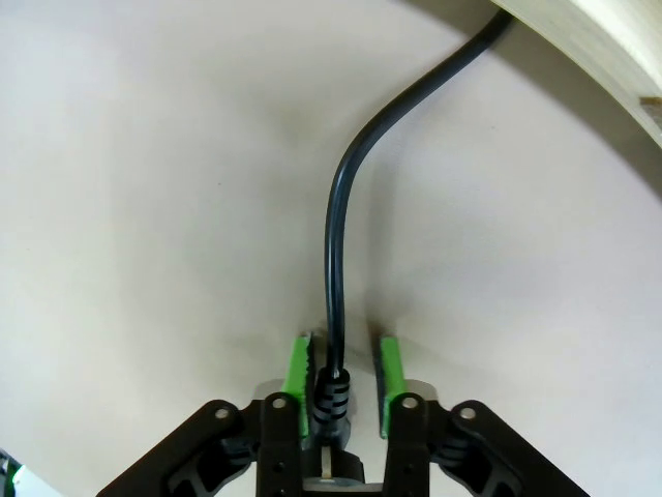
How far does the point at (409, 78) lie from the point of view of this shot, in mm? It's 125 mm away.
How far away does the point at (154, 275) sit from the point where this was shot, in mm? Its depth is about 151 mm.
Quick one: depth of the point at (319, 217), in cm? 14.1 cm from the camera.
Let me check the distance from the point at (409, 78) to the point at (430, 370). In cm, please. Straight line: 12.2 cm.
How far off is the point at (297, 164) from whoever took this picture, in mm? 136 mm.
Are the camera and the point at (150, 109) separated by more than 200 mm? no
